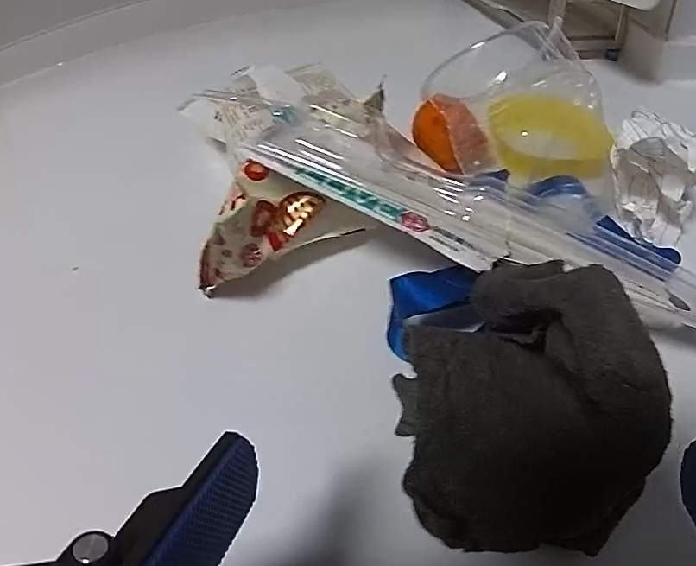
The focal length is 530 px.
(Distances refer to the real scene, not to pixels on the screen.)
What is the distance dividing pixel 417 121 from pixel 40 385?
0.23m

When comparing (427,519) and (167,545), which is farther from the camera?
(427,519)

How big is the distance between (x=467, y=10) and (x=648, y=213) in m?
0.36

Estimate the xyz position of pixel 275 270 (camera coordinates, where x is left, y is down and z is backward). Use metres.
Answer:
(0.033, -0.006, -0.238)

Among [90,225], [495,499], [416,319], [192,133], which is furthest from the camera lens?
[192,133]

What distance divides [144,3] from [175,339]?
42.3 centimetres

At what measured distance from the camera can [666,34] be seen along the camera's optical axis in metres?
0.35

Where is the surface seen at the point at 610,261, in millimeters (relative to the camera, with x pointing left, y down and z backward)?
(-108, -9, -200)

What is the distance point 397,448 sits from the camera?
0.573 feet

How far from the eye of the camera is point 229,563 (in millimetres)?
151

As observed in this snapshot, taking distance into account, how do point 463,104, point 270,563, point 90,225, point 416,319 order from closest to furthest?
1. point 270,563
2. point 416,319
3. point 463,104
4. point 90,225

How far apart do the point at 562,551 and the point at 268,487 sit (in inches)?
3.86

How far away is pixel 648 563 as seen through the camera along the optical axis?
0.13m

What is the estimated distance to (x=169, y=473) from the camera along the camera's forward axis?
17.4cm

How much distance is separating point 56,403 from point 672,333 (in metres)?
0.27

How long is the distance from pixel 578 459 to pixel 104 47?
22.34 inches

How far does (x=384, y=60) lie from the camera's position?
1.297 ft

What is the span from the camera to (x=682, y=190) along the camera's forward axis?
0.21 metres

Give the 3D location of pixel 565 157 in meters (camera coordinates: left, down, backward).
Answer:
(-0.110, -0.066, -0.252)

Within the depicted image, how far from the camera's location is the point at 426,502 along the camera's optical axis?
143 millimetres

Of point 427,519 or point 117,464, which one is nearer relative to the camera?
point 427,519

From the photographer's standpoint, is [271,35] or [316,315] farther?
[271,35]

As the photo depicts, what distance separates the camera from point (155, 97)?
381 mm
